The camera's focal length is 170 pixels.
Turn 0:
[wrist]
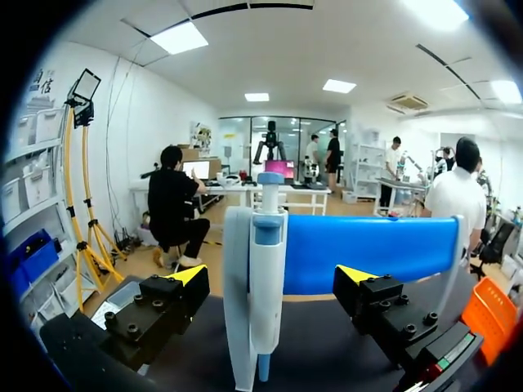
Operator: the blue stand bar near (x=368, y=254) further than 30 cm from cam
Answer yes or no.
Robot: No.
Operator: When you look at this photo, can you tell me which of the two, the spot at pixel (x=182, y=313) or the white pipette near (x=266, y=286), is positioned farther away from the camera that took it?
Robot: The white pipette near (x=266, y=286).
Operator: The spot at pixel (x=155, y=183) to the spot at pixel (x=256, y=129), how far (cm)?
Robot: 466.5 cm.
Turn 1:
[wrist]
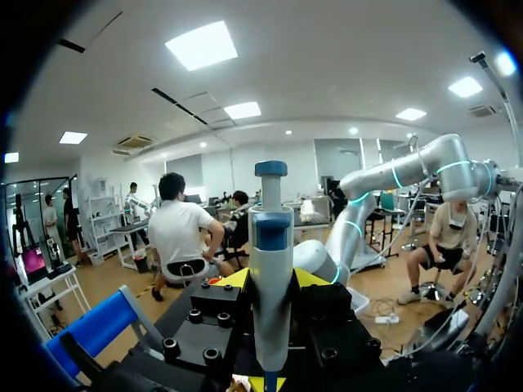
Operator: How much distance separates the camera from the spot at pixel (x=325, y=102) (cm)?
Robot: 273.2 cm.
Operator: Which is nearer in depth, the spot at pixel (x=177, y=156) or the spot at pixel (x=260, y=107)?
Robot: The spot at pixel (x=260, y=107).
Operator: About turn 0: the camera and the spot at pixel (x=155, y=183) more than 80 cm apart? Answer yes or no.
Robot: Yes.
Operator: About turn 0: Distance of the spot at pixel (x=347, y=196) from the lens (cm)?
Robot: 384.9 cm.
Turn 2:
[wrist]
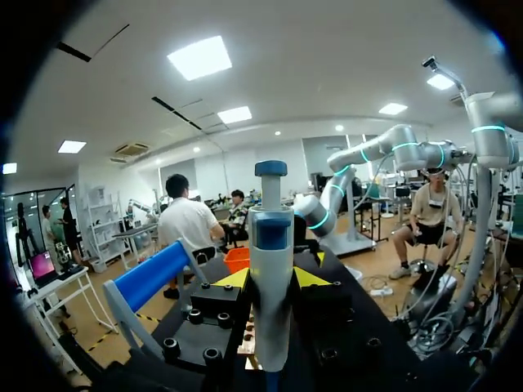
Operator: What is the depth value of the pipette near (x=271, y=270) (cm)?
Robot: 8.8 cm.
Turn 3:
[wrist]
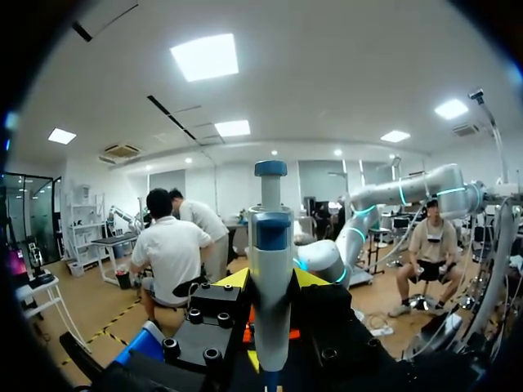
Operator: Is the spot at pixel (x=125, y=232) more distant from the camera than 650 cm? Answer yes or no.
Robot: No.
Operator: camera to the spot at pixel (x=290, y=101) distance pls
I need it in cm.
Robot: 217.7 cm.
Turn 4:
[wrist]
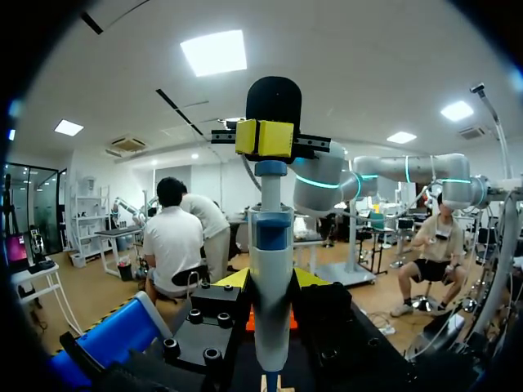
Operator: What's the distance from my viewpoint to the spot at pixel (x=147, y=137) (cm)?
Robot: 278.4 cm.
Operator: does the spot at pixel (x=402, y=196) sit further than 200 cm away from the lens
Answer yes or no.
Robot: Yes.
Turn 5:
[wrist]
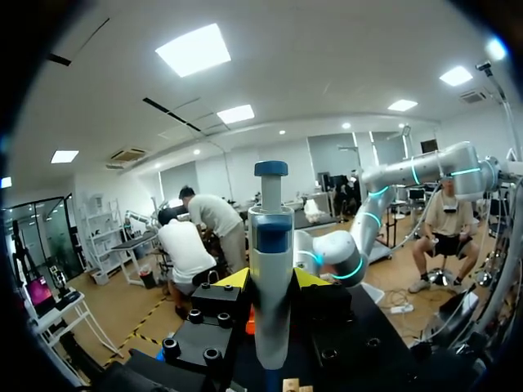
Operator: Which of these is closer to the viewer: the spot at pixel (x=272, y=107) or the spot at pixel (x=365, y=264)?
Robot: The spot at pixel (x=365, y=264).
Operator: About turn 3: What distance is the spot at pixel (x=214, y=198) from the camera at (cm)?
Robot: 525.2 cm.
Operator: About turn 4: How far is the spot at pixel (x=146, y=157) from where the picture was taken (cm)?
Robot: 359.7 cm.
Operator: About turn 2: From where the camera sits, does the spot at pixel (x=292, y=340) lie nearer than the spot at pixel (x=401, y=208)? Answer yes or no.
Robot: Yes.
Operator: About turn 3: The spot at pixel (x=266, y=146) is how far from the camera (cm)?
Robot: 389.8 cm.
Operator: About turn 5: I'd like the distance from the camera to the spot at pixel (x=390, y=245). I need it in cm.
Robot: 225.0 cm.
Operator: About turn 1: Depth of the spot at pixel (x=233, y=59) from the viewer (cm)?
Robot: 138.4 cm.
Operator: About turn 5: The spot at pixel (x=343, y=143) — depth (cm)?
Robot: 515.9 cm.
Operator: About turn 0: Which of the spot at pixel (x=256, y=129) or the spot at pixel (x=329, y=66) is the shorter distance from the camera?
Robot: The spot at pixel (x=329, y=66).
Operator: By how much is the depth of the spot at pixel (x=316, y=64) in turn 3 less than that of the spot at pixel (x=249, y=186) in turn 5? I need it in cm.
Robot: 395.4 cm.
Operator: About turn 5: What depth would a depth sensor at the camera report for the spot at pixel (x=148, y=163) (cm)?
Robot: 369.3 cm.
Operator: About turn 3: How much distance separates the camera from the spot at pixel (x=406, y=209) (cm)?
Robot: 392.6 cm.
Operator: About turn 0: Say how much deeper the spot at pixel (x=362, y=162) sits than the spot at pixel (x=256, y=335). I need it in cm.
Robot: 375.7 cm.
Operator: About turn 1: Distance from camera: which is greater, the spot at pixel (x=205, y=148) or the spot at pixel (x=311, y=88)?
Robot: The spot at pixel (x=205, y=148).
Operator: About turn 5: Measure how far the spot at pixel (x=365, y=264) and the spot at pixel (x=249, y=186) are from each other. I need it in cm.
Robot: 501.8 cm.
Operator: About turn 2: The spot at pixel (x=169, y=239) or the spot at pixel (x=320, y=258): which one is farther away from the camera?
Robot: The spot at pixel (x=169, y=239).
